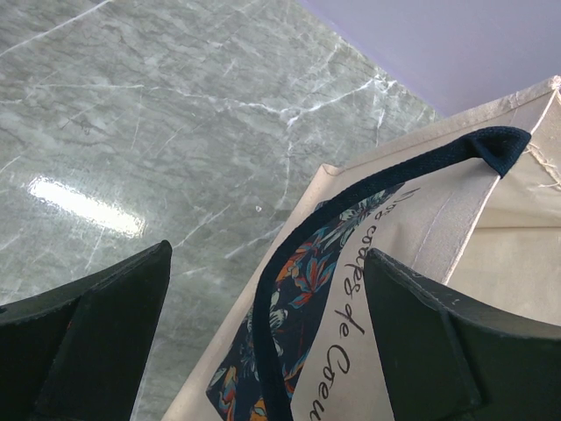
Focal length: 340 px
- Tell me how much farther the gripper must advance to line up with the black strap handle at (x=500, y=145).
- 6.3 cm.
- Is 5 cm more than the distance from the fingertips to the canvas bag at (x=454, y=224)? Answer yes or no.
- No.
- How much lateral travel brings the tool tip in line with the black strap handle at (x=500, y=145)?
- Right 12.3 cm.
